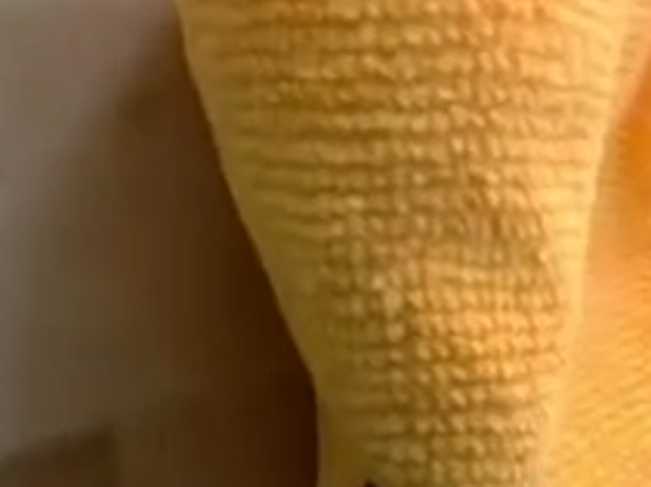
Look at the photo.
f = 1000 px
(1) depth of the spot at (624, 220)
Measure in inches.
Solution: About 5.7 inches.
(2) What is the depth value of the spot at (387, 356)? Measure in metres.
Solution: About 0.087 metres.
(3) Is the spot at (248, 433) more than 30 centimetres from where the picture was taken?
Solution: No.
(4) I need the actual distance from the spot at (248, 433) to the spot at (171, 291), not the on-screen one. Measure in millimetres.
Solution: About 20 millimetres.
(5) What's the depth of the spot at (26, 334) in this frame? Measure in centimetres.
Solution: About 9.9 centimetres.
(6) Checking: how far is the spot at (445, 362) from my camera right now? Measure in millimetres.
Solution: About 87 millimetres.
